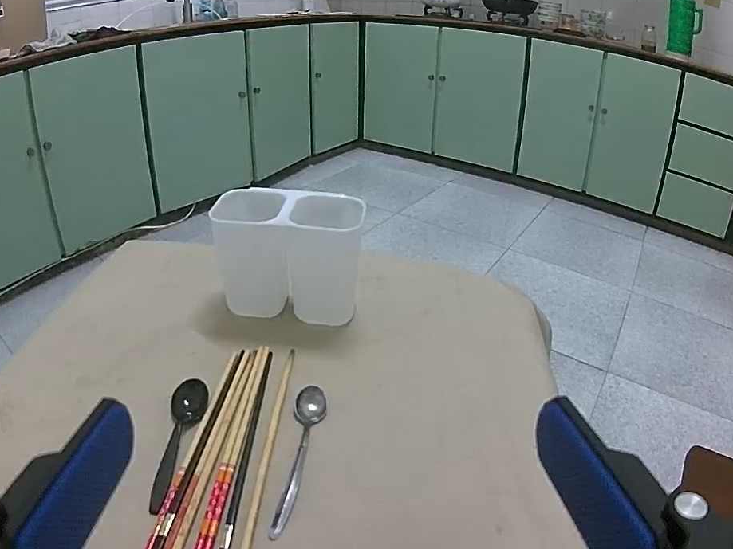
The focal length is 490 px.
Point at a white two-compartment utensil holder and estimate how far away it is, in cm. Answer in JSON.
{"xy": [281, 245], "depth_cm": 47.1}
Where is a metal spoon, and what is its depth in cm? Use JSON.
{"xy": [313, 406], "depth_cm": 41.1}
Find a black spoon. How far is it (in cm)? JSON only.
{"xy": [188, 402], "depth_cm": 40.6}
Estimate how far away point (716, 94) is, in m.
1.477
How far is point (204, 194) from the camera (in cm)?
200.8
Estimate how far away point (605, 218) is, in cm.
199.2
